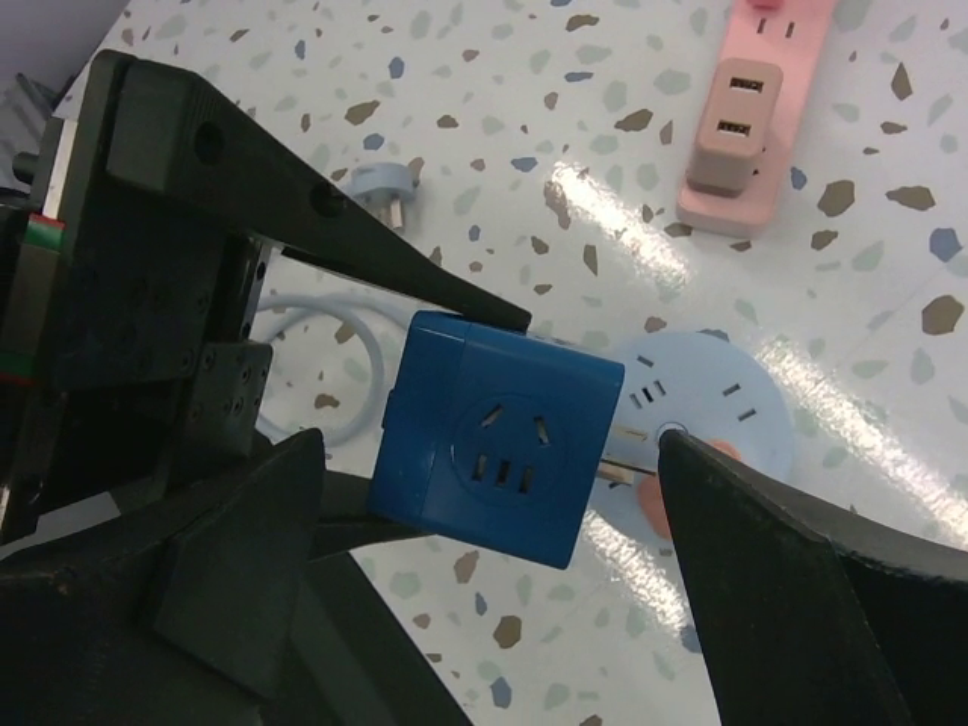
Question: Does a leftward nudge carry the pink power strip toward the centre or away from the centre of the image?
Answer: Toward the centre.

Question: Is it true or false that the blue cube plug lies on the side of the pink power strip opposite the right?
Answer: True.

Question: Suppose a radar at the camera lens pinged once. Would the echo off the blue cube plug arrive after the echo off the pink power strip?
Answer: No.

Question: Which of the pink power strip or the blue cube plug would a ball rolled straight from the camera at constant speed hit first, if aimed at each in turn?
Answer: The blue cube plug.

